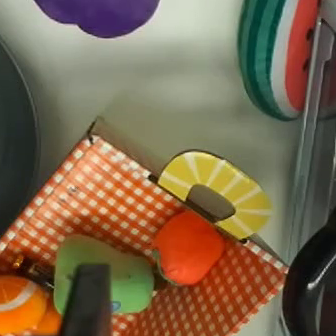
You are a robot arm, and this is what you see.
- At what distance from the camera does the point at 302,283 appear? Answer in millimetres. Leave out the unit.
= 410
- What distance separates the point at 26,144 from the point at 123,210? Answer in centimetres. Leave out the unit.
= 9.7
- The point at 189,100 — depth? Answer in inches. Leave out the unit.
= 21.8
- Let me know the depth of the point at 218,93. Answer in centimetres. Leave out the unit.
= 55.2
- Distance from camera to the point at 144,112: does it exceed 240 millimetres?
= yes
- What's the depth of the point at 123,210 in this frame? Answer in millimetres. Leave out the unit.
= 576
